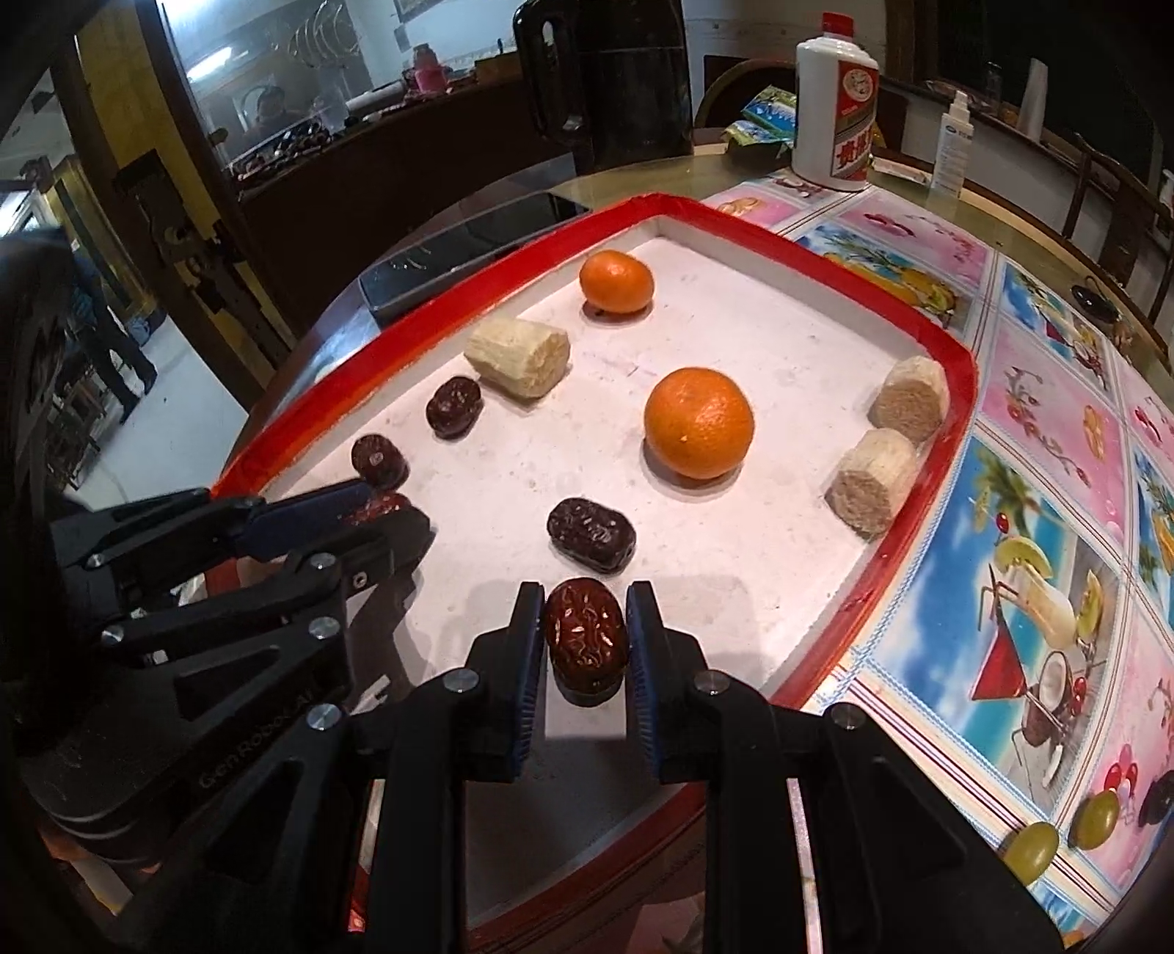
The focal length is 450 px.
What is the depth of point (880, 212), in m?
0.276
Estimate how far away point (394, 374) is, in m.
0.192
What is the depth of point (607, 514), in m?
0.133
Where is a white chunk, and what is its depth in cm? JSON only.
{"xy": [519, 356], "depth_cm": 16.2}
